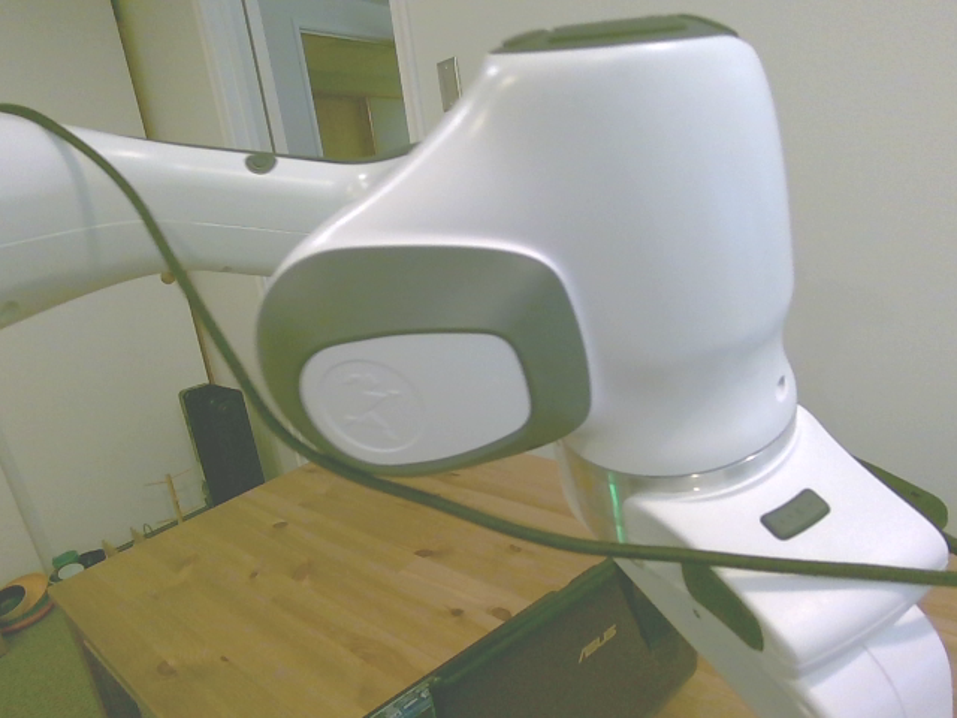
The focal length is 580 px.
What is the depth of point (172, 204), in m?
0.280
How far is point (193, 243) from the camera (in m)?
0.292
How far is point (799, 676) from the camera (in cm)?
17.0
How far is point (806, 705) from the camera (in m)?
0.188
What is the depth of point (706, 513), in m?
0.186
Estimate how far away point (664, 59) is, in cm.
14.3
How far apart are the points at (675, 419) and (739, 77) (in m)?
0.097
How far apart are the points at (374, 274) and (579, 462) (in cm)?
10.4
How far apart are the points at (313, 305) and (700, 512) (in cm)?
13.7
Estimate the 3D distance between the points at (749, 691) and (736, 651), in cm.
1.8
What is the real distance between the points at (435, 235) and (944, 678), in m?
0.198
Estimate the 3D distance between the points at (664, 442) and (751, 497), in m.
0.033
